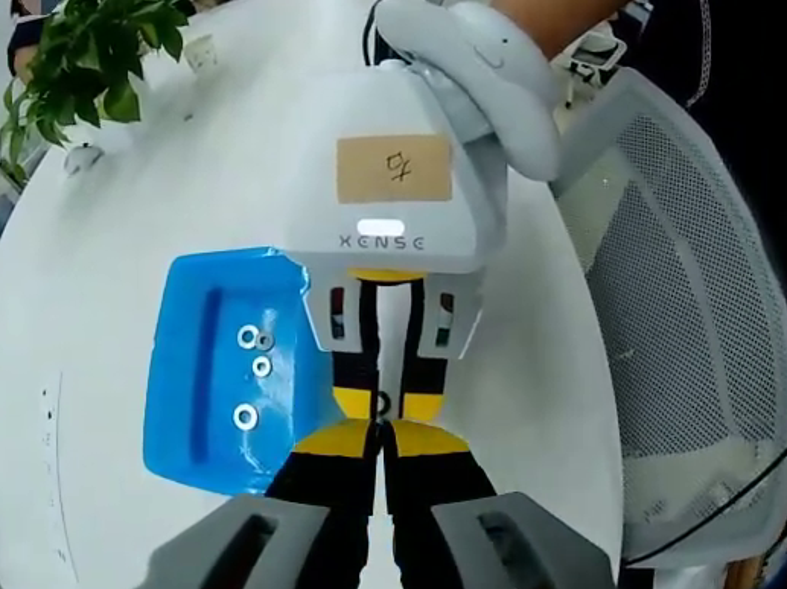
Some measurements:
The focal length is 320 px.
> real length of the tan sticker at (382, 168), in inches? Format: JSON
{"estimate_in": 1}
